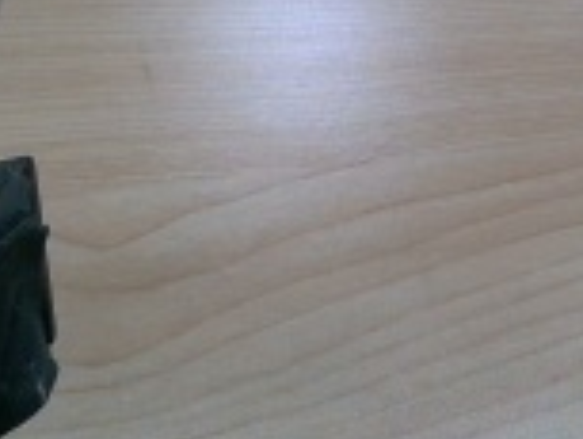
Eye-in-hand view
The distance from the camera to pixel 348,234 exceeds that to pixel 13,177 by 75mm.
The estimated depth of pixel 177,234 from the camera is 158mm.
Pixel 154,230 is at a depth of 158mm.
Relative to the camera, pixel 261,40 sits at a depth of 203mm.
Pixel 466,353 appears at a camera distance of 145mm.
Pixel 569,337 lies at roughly 149mm from the camera.
